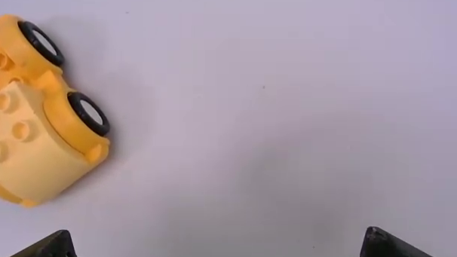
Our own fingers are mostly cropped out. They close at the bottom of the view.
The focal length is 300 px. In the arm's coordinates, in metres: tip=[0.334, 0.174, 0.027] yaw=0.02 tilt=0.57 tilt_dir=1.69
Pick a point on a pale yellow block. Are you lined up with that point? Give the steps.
Pale yellow block: at (25, 154)
Where the gripper would land: (226, 215)
Gap right in the picture ≈ -0.086 m
Gap up in the picture ≈ 0.032 m
Picture right, in the arm's axes = (cos(yaw), sin(yaw)) = (cos(0.02), sin(0.02)) = (1.000, 0.020)
Picture up, in the arm's axes = (-sin(yaw), cos(yaw)) = (-0.020, 1.000)
Move = gap right · picture right + gap up · picture up = -0.086 · (1.000, 0.020) + 0.032 · (-0.020, 1.000) = (-0.087, 0.030) m
Target = tip + move = (0.334, 0.174) + (-0.087, 0.030) = (0.247, 0.204) m
Length of the move = √((-0.087)² + 0.030²) = 0.092 m
Lined up (within 0.02 m)? 0.092 ≥ 0.02, so no
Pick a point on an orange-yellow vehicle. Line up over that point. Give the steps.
Orange-yellow vehicle: at (40, 130)
Where the gripper would land: (226, 215)
Gap right in the picture ≈ -0.079 m
Gap up in the picture ≈ 0.042 m
Picture right, in the arm's axes = (cos(yaw), sin(yaw)) = (cos(0.02), sin(0.02)) = (1.000, 0.020)
Picture up, in the arm's axes = (-sin(yaw), cos(yaw)) = (-0.020, 1.000)
Move = gap right · picture right + gap up · picture up = -0.079 · (1.000, 0.020) + 0.042 · (-0.020, 1.000) = (-0.080, 0.040) m
Target = tip + move = (0.334, 0.174) + (-0.080, 0.040) = (0.254, 0.214) m
Length of the move = √((-0.080)² + 0.040²) = 0.089 m
Lined up to begin with (within 0.02 m)? 0.089 ≥ 0.02, so no
